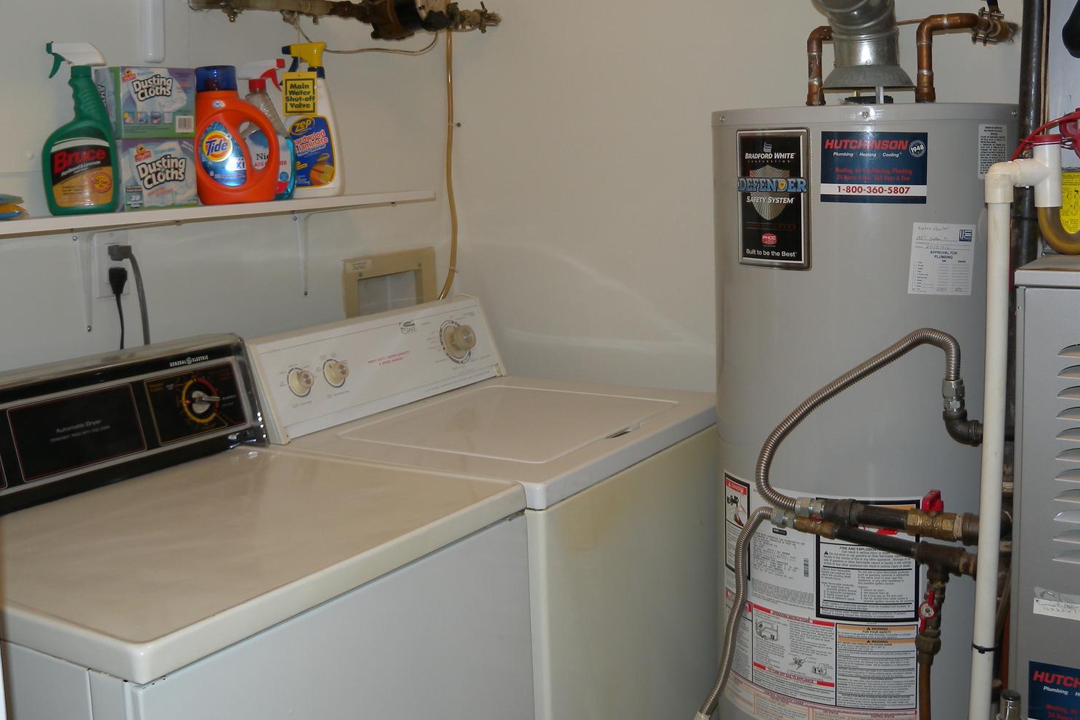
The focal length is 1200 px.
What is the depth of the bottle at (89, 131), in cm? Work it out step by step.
Edge pixels: (73, 43), (82, 214)
Physical size ≈ 26.0 cm
Size in pixels = sqrt((82 - 73)^2 + (214 - 43)^2) = 171 px
Depth = focal length * physical size / size in pixels = 1200 * 26.0 / 171 = 182.5 cm
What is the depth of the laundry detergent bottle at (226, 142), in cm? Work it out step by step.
Edge pixels: (230, 65), (229, 203)
Physical size ≈ 24.2 cm
Size in pixels = sqrt((230 - 229)^2 + (203 - 65)^2) = 138 px
Depth = focal length * physical size / size in pixels = 1200 * 24.2 / 138 = 210.4 cm
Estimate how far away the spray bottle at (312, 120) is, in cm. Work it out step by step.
Edge pixels: (297, 43), (320, 196)
Physical size ≈ 29.2 cm
Size in pixels = sqrt((320 - 297)^2 + (196 - 43)^2) = 155 px
Depth = focal length * physical size / size in pixels = 1200 * 29.2 / 155 = 226.1 cm
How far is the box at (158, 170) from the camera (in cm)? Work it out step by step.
Edge pixels: (120, 174), (195, 174)
Physical size ≈ 12.1 cm
Size in pixels = 195 - 120 = 75 px
Depth = focal length * physical size / size in pixels = 1200 * 12.1 / 75 = 193.6 cm
